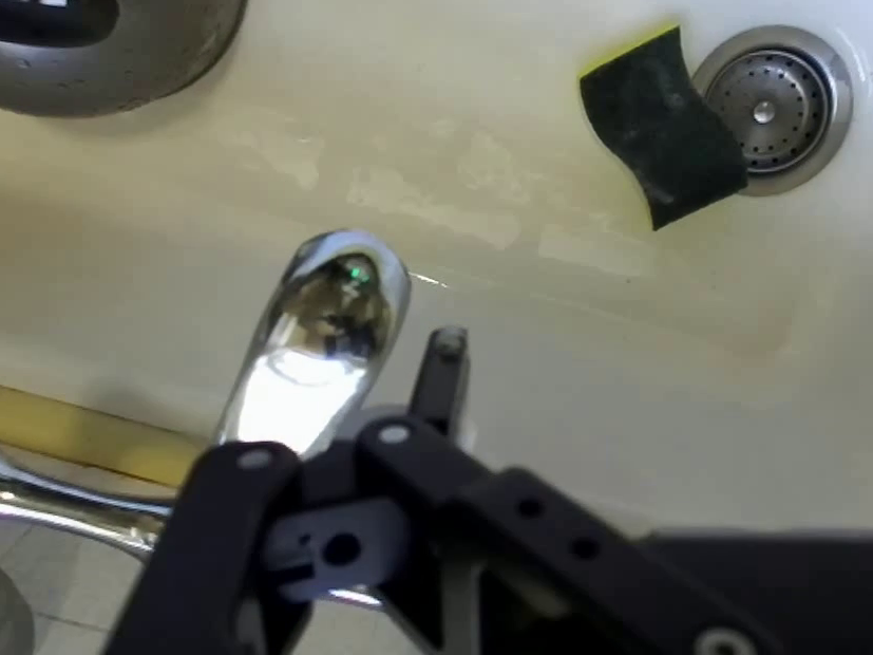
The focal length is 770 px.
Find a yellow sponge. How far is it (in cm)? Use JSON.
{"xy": [665, 133], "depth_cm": 51.9}
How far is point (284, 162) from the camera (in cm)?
52.7
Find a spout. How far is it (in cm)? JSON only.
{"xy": [327, 328], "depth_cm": 16.5}
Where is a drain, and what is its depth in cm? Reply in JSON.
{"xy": [778, 106], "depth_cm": 51.6}
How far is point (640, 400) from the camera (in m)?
0.55
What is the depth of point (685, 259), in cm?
55.0
